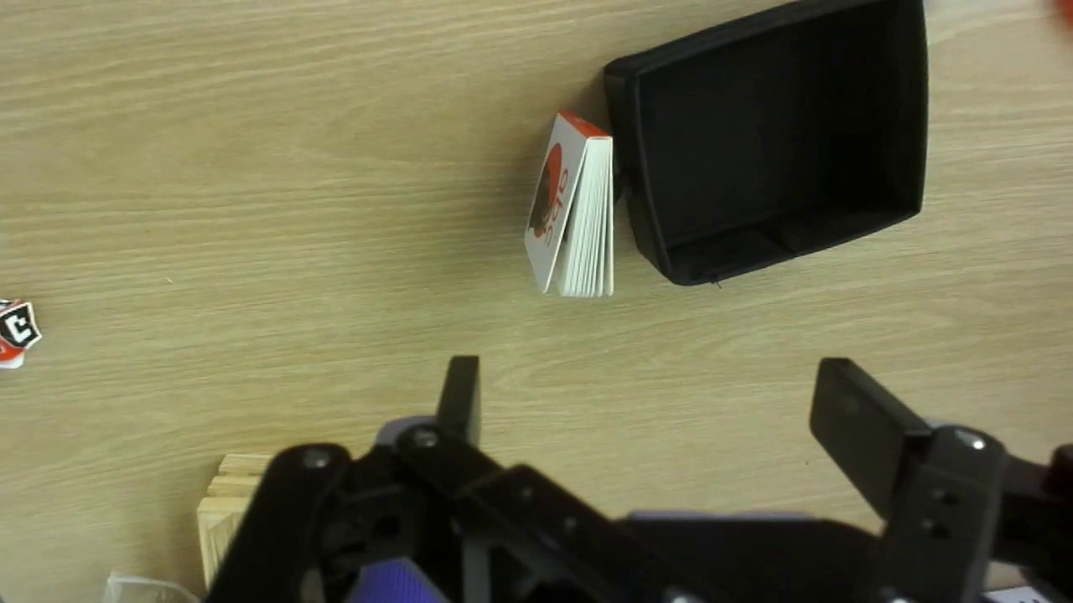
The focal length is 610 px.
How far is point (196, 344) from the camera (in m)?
0.432
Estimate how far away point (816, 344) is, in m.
0.492
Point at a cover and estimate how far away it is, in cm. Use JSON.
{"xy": [556, 201], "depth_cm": 34.9}
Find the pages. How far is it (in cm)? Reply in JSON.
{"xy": [593, 221], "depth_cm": 33.1}
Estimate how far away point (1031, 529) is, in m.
0.113
